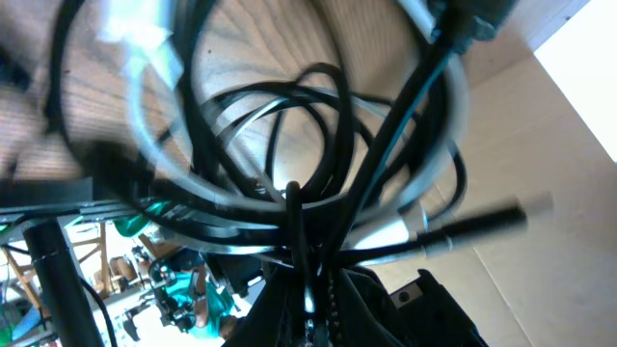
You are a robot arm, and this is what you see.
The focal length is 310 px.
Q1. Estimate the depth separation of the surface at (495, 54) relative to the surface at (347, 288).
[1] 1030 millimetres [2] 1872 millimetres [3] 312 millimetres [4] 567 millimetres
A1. 4

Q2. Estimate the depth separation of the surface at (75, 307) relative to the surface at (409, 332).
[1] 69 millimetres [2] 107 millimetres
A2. 2

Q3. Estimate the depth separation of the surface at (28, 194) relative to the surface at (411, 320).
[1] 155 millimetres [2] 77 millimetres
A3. 2

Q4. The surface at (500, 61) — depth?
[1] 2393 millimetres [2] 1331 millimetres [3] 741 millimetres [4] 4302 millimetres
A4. 3

